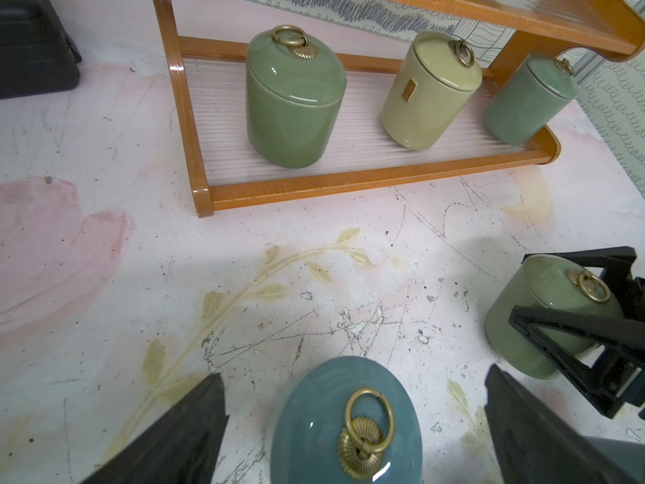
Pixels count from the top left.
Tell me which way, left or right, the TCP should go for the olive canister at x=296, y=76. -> Left
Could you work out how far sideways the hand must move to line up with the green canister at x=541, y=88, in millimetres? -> Right: 228 mm
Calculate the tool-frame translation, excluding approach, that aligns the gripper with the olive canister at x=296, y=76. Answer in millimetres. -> Left: 42 mm, up: 95 mm
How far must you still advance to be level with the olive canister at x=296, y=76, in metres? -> 0.153 m
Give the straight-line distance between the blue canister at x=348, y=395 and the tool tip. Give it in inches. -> 1.5 in
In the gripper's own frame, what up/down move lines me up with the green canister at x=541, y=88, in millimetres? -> Up: 89 mm
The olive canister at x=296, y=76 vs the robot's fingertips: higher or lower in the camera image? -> Higher
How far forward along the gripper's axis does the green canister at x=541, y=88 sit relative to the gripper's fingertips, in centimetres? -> 31.3 cm
